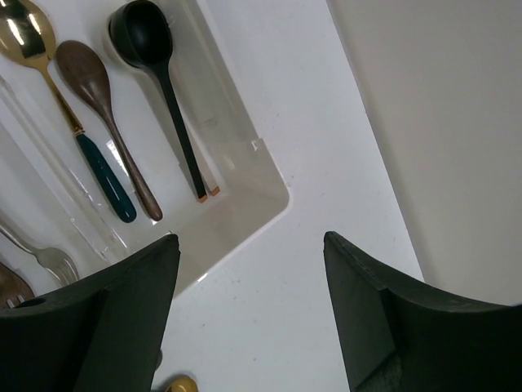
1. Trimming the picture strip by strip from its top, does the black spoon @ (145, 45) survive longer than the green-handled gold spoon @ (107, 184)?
No
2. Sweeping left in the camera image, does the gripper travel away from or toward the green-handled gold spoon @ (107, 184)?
Toward
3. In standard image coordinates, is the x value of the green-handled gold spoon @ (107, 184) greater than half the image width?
No
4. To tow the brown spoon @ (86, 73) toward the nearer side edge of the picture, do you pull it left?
Yes
